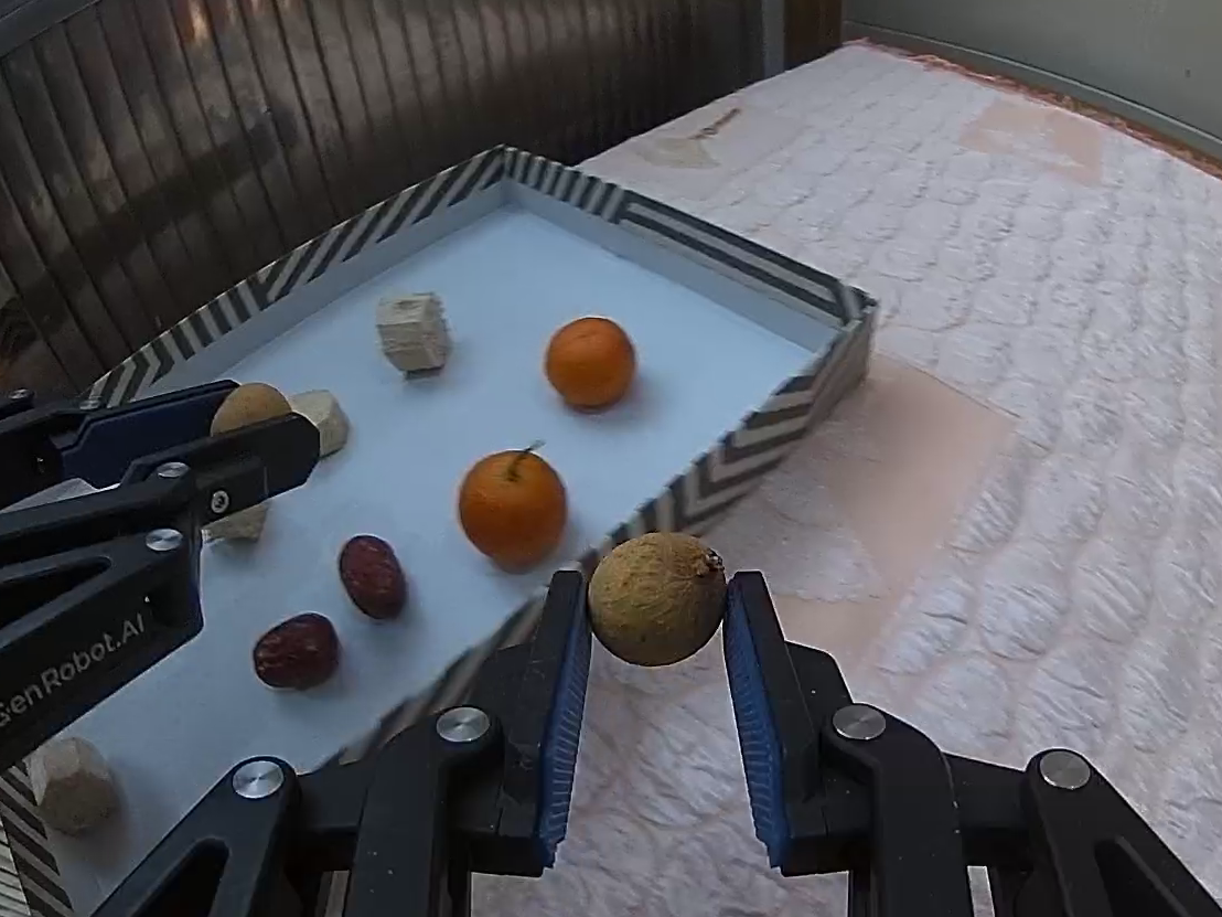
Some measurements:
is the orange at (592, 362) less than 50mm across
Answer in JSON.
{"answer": true}
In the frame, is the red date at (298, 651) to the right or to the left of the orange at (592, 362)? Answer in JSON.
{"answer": "left"}
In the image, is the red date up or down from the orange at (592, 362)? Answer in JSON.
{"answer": "down"}
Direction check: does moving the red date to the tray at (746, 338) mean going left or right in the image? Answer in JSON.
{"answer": "right"}
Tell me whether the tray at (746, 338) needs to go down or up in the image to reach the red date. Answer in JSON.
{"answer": "down"}
